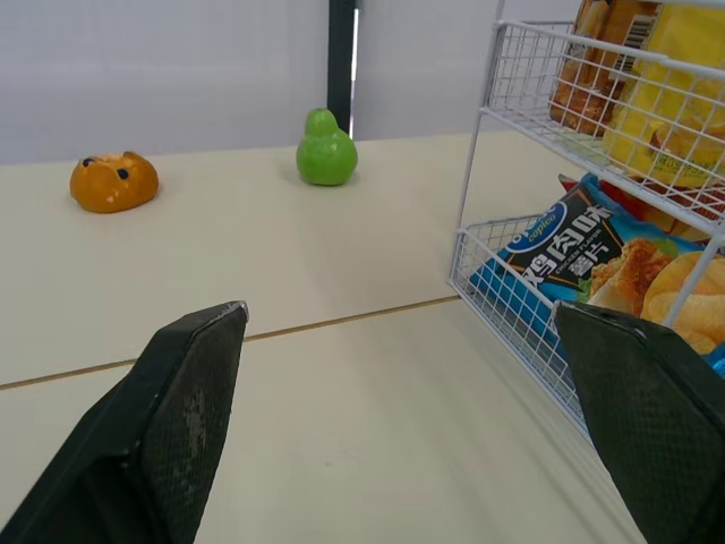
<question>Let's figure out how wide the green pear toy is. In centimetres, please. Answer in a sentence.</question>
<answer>For the green pear toy, the width is 6.8 cm.</answer>
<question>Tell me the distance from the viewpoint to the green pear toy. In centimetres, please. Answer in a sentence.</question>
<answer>From where the picture was taken, the green pear toy is about 52.1 cm away.</answer>
